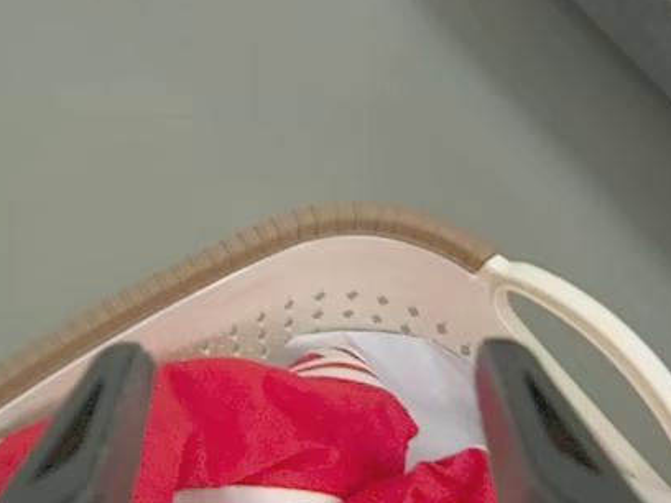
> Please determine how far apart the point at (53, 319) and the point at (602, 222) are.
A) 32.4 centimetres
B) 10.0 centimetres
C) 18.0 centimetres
A
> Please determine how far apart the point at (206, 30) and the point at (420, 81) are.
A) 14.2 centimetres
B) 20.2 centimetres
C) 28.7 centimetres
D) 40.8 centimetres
A
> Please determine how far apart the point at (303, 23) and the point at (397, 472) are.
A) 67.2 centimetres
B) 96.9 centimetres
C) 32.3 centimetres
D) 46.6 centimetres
C
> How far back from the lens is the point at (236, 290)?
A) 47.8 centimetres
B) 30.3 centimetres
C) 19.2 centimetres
B
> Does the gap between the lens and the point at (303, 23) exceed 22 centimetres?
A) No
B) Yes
B
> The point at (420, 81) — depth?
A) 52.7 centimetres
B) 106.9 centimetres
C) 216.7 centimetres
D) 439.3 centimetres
A
